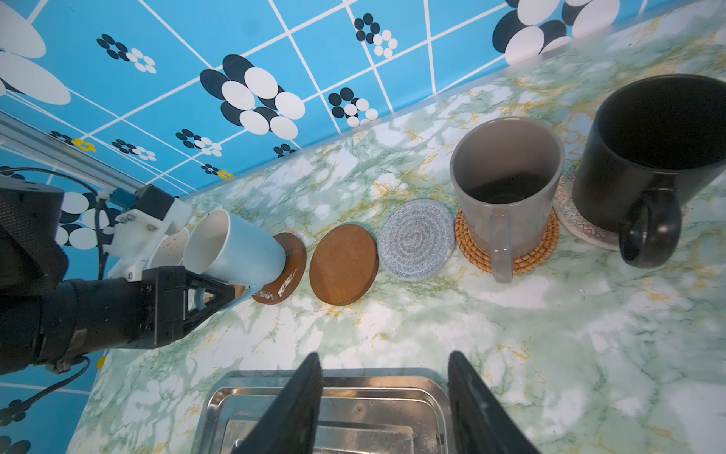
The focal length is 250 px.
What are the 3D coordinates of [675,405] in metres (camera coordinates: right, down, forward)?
(0.217, 0.130, 0.188)

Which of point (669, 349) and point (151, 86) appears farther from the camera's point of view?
point (151, 86)

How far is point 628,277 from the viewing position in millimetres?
229

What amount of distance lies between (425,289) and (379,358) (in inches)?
3.59

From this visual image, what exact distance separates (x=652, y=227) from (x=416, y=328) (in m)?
0.216

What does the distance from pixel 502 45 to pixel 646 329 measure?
390mm

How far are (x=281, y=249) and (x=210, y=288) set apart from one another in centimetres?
10.9

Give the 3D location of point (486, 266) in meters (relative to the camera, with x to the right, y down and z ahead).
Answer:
(0.113, 0.048, 0.280)

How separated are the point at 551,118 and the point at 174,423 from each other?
2.180ft

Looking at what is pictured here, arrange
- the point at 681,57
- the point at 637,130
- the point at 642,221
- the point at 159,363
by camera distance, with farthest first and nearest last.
the point at 159,363
the point at 681,57
the point at 637,130
the point at 642,221

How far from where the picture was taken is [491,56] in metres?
0.410

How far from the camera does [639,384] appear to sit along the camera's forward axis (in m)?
0.200

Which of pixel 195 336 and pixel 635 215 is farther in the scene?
pixel 195 336

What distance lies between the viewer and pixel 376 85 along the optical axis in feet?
1.479

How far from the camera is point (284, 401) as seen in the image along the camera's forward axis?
0.213 ft

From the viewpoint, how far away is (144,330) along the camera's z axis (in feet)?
0.752

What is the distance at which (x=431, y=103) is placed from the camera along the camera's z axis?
0.431m

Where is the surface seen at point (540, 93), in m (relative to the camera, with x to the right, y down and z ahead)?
(0.214, -0.163, 0.349)

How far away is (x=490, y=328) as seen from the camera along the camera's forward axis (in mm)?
257

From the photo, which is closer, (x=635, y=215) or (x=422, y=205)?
(x=635, y=215)

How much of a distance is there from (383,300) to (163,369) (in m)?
0.419

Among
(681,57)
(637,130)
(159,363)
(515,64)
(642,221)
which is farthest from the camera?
(159,363)

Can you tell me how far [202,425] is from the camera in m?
0.340
